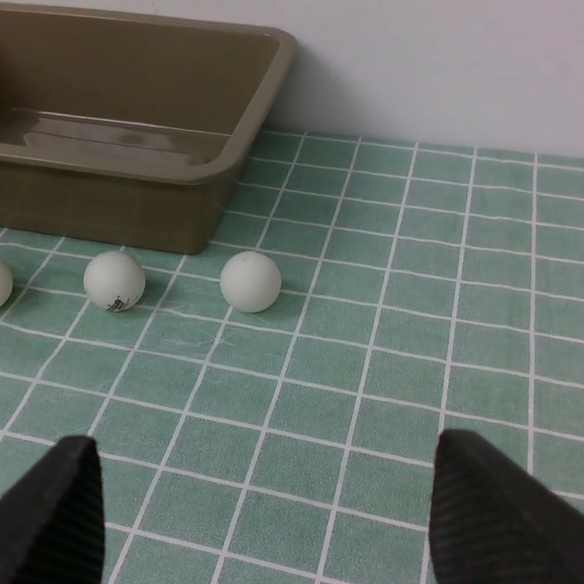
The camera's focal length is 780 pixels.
What width must the gripper clear to close on the white ball at (248, 275)?
3.9 cm
Report the depth value at the white ball at (248, 275).
49.6 cm
